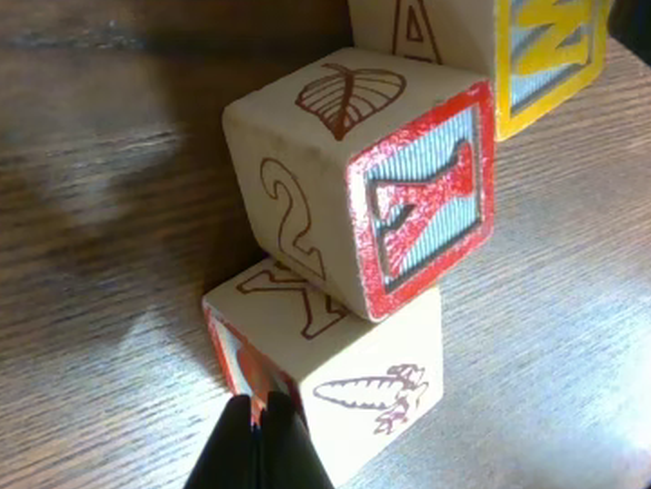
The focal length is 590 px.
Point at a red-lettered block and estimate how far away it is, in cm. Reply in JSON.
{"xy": [360, 140], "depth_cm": 7.9}
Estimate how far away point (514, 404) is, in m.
0.207
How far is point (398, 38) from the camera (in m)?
0.098
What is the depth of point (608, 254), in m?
0.208
